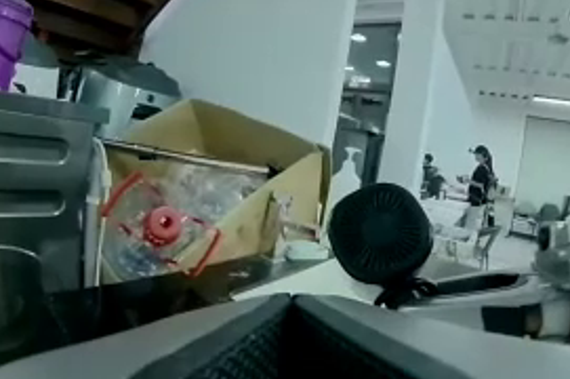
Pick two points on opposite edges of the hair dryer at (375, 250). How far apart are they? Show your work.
Physical size: about 6.4 cm
Edges: (343, 267), (428, 225)
Size in the image = sqrt((428 - 343)^2 + (267 - 225)^2) = 95 px
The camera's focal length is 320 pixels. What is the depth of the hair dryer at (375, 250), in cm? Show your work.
Distance from the camera = focal length * physical size / size in the image = 320 * 6.4 / 95 = 21.6 cm
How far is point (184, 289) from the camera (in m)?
0.53
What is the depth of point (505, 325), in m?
0.15
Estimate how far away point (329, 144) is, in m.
1.46
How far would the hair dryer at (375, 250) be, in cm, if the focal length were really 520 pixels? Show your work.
Distance from the camera = focal length * physical size / size in the image = 520 * 6.4 / 95 = 35.0 cm
